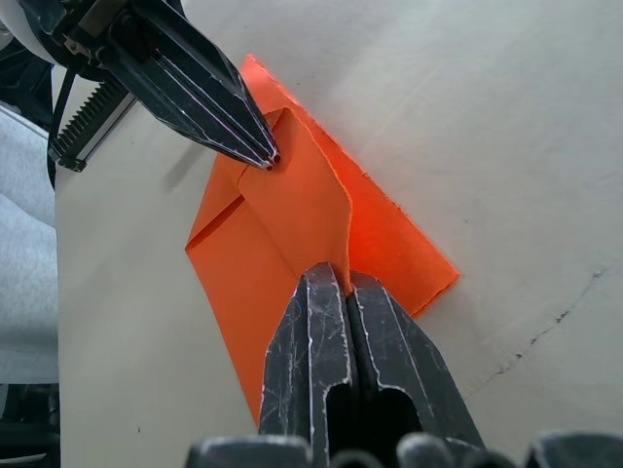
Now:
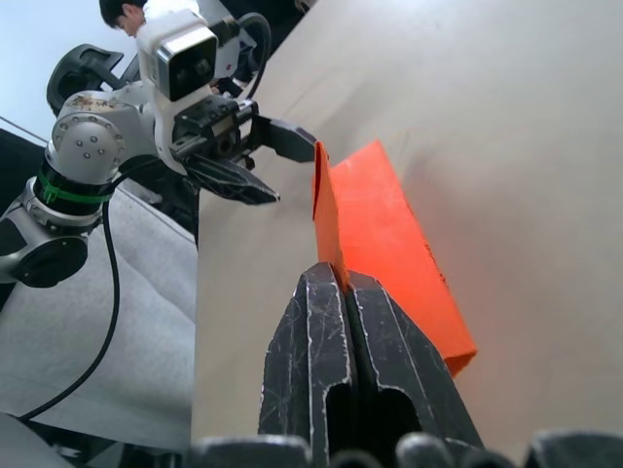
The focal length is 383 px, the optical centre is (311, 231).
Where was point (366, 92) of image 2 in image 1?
out of view
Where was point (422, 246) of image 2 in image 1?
moved
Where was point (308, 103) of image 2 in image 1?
out of view
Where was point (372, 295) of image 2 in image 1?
on the gripper
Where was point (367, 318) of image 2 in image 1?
on the gripper
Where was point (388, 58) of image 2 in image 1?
out of view
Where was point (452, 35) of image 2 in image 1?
out of view
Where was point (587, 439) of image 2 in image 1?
on the gripper
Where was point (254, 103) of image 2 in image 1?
out of view
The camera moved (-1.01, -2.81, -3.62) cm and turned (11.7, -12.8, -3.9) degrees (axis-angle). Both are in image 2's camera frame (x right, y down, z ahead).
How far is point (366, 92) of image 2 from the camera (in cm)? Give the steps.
Match in image 1: out of view, so can't triangulate
Depth by eye: about 34.0 cm
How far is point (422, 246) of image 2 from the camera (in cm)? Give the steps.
Match in image 1: it moved, so can't triangulate
Depth by eye: about 15.0 cm
